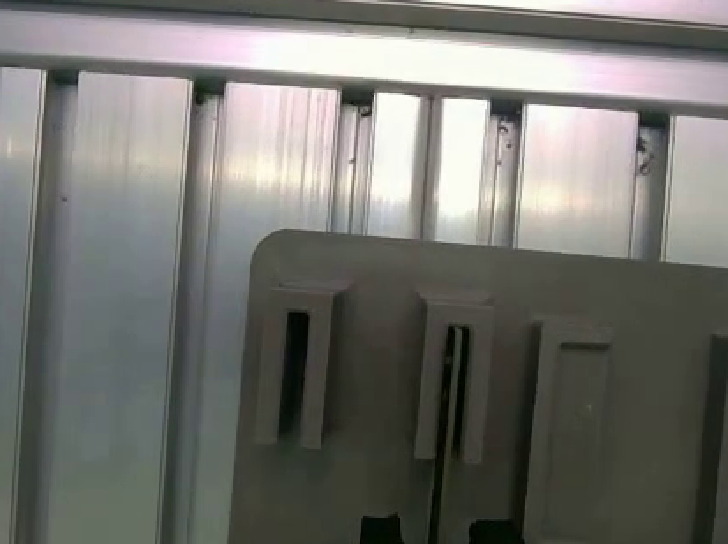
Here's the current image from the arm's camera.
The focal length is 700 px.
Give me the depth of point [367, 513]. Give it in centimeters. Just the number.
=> 17.9
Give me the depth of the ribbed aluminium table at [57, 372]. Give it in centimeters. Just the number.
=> 19.1
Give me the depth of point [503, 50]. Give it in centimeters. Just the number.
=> 18.6
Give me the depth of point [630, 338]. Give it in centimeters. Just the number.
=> 17.6
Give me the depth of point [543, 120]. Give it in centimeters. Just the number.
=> 18.5
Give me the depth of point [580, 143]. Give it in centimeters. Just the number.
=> 18.5
